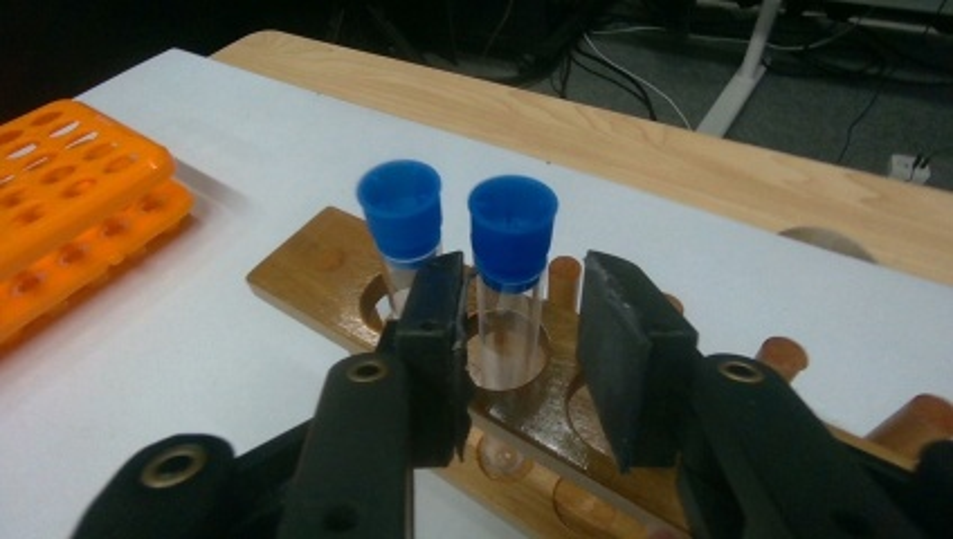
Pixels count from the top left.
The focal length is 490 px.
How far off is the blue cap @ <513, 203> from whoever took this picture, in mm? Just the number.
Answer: 91
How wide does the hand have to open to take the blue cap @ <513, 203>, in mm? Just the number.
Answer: 14
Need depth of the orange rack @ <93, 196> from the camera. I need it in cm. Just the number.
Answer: 23.7
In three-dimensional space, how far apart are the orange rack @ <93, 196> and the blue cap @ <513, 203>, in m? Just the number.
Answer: 0.244
